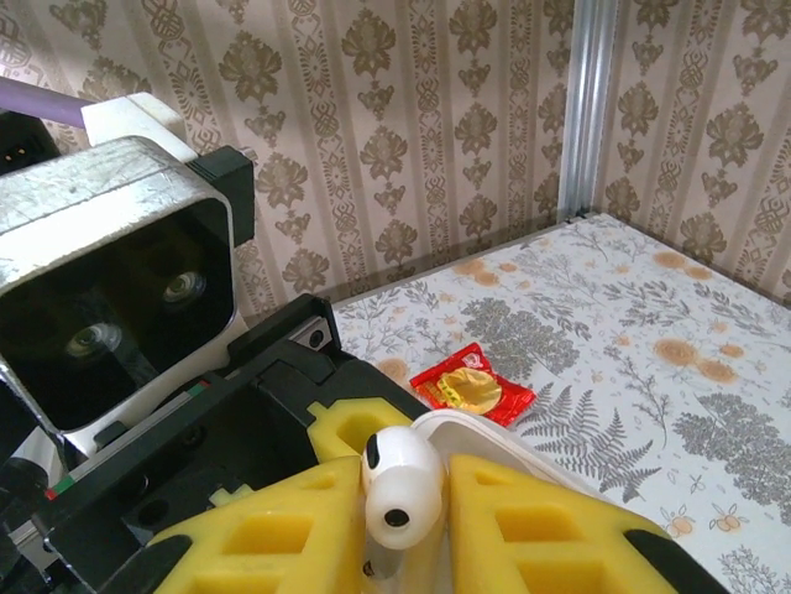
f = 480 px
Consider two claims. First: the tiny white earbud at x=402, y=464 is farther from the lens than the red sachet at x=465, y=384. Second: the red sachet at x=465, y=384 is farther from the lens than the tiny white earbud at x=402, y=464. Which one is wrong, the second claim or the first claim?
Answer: the first claim
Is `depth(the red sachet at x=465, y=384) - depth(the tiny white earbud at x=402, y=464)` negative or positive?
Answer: positive
